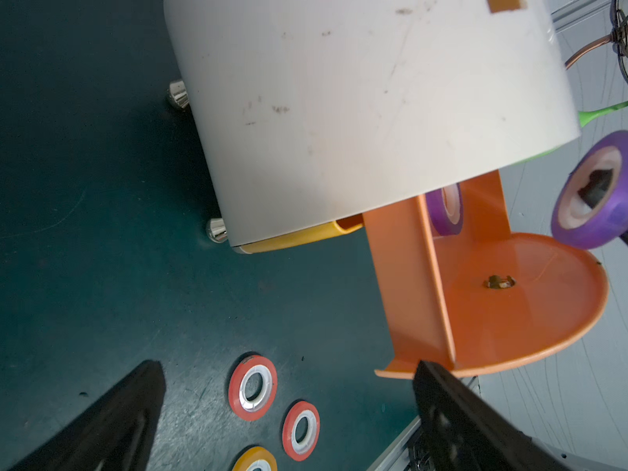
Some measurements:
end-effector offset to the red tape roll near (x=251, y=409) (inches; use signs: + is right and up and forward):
[-1.5, -6.9, 3.7]
